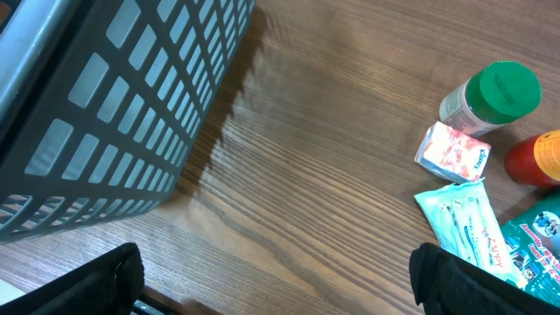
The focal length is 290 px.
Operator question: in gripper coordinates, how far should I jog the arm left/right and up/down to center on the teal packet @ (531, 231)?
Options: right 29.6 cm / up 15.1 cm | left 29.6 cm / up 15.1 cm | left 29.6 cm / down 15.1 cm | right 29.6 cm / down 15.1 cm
right 29.6 cm / down 15.1 cm
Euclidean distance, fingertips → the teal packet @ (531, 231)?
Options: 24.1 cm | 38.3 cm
38.3 cm
